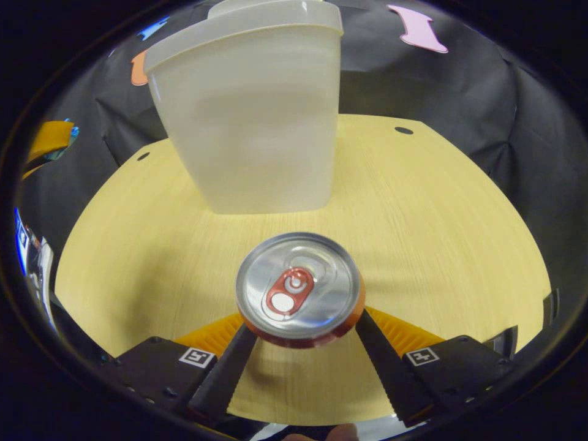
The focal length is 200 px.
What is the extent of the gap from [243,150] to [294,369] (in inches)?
9.55

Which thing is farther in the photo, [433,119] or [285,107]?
[433,119]

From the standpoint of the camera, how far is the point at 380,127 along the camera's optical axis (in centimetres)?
43.9

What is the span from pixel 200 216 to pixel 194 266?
0.303ft

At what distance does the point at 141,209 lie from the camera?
0.302 m

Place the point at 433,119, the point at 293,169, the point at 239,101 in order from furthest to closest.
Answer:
the point at 433,119 > the point at 293,169 > the point at 239,101

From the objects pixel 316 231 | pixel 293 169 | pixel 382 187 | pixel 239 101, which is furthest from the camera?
pixel 382 187

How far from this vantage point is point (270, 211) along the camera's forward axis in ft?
0.837

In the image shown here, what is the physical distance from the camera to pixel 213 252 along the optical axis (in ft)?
0.738

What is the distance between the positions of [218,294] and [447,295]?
0.251 meters

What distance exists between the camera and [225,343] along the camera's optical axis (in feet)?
0.285

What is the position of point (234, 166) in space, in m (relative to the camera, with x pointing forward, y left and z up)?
(0.200, 0.066, 0.066)

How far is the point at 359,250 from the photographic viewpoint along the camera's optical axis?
20.7 cm

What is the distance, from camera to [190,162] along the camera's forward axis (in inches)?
7.62

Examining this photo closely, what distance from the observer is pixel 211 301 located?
0.180 metres

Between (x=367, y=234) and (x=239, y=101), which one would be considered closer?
(x=239, y=101)

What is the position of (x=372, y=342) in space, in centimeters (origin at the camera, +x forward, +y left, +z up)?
(8.7, -4.5, -8.2)

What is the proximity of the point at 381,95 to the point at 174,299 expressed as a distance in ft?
2.434

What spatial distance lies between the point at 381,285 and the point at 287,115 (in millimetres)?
207

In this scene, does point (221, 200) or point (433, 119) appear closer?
point (221, 200)

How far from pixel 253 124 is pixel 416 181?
0.271 metres

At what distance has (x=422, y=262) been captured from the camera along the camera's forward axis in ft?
0.598

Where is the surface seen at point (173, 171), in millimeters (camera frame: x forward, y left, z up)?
(377, 280, 129)
